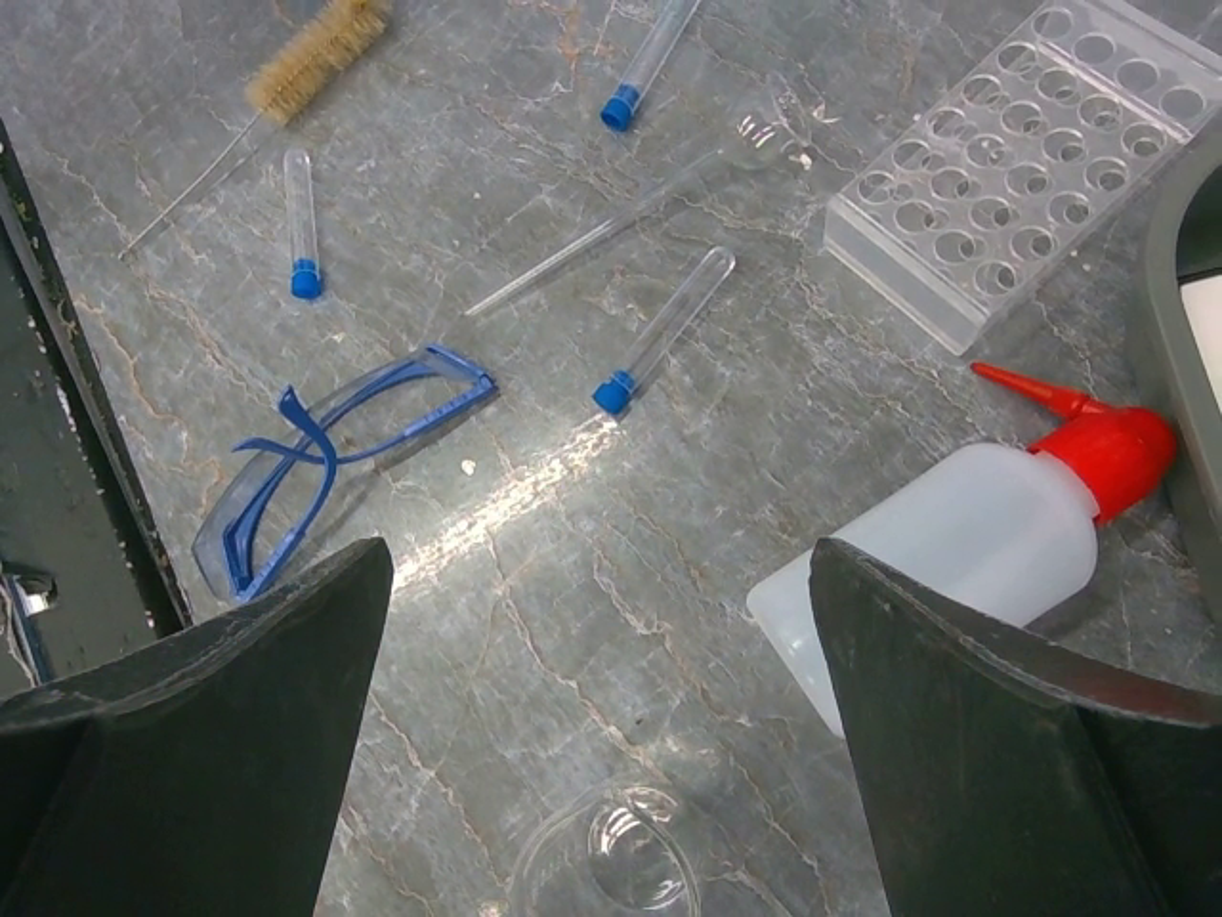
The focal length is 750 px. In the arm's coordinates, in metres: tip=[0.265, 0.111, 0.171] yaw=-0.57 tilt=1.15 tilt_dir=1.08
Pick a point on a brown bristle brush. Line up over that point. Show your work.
Brown bristle brush: at (340, 33)
Spot straight below the gripper: (675, 616)
Gap right in the picture ≈ -0.162 m
Gap up in the picture ≈ 0.300 m
Picture right, in the arm's axes = (cos(yaw), sin(yaw)) = (cos(-0.57), sin(-0.57)) = (0.842, -0.540)
Picture up, in the arm's axes = (-sin(yaw), cos(yaw)) = (0.540, 0.842)
Move = gap right × picture right + gap up × picture up = -0.162 × (0.842, -0.540) + 0.300 × (0.540, 0.842) = (0.026, 0.340) m
Goal = tip + move = (0.265, 0.111) + (0.026, 0.340) = (0.291, 0.451) m
Length of the move = √(0.026² + 0.340²) = 0.341 m
Lined up before moving (within 0.02 m)? 0.341 ≥ 0.02, so no
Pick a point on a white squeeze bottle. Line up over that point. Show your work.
White squeeze bottle: at (995, 526)
Spot straight below the gripper: (675, 616)
Gap right in the picture ≈ 0.109 m
Gap up in the picture ≈ 0.022 m
Picture right, in the arm's axes = (cos(yaw), sin(yaw)) = (cos(-0.57), sin(-0.57)) = (0.842, -0.540)
Picture up, in the arm's axes = (-sin(yaw), cos(yaw)) = (0.540, 0.842)
Move = gap right × picture right + gap up × picture up = 0.109 × (0.842, -0.540) + 0.022 × (0.540, 0.842) = (0.104, -0.040) m
Goal = tip + move = (0.265, 0.111) + (0.104, -0.040) = (0.369, 0.071) m
Length of the move = √(0.104² + (-0.040)²) = 0.111 m
Lined up before moving (within 0.02 m)? 0.111 ≥ 0.02, so no
